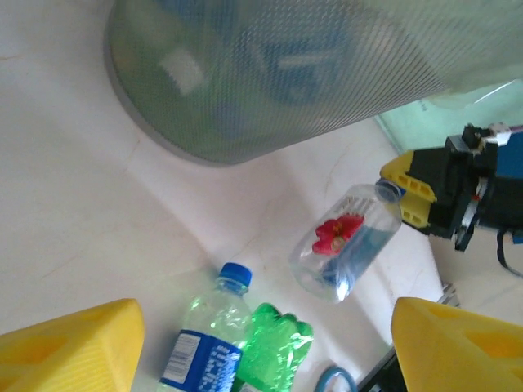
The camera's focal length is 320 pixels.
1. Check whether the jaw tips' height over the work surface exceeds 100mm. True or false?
true
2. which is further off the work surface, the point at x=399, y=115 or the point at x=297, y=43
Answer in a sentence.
It's the point at x=297, y=43.
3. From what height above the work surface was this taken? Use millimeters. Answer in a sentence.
It's 283mm up.
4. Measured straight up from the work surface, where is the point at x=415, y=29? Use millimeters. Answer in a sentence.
It's 238mm up.
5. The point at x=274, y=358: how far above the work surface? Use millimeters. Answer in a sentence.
It's 58mm up.
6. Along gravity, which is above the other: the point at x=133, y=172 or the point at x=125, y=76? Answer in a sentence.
The point at x=125, y=76 is higher.
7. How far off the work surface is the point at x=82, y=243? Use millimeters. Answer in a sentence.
It's 0mm up.
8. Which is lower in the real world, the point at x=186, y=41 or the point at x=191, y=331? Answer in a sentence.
The point at x=191, y=331 is lower.
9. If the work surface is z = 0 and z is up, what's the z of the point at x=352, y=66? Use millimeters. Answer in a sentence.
Its height is 202mm.
